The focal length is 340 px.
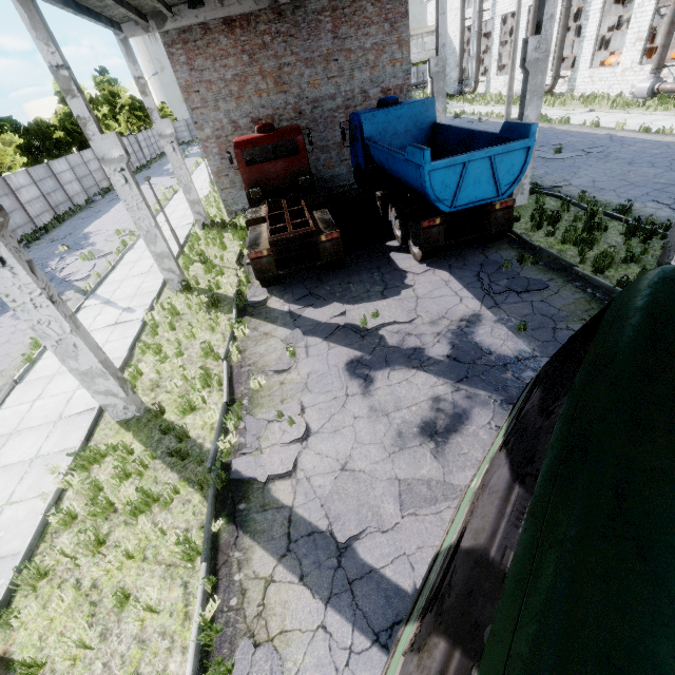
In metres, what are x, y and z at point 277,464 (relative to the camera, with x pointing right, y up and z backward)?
(-1.01, -2.14, -5.70)

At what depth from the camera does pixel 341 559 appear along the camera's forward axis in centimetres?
446

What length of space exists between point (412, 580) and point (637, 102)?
103 ft

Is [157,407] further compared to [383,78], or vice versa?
[383,78]

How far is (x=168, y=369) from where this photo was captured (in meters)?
8.21

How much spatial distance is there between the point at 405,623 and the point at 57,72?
501 inches

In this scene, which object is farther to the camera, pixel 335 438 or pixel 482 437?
pixel 335 438

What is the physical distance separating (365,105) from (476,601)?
1950 cm

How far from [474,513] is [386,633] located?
8.69ft

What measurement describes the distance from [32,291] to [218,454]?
13.3 feet

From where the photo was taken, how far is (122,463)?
6242 mm

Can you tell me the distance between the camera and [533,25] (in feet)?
99.5

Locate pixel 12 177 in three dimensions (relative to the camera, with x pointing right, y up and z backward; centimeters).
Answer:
(-2225, 1093, -2308)

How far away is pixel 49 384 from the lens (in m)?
8.91

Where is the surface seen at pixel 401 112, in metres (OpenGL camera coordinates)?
(2.35, 8.28, -12.41)

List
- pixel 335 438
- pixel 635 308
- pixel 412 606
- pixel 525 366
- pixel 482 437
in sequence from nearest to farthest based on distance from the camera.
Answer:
pixel 635 308
pixel 412 606
pixel 482 437
pixel 335 438
pixel 525 366

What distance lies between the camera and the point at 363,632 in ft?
12.6

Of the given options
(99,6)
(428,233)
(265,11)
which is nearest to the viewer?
(428,233)

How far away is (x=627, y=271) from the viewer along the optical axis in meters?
8.27

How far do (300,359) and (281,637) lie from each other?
4952 millimetres

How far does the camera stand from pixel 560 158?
15.8 metres

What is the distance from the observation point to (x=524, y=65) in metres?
10.1

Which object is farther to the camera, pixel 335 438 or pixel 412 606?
pixel 335 438
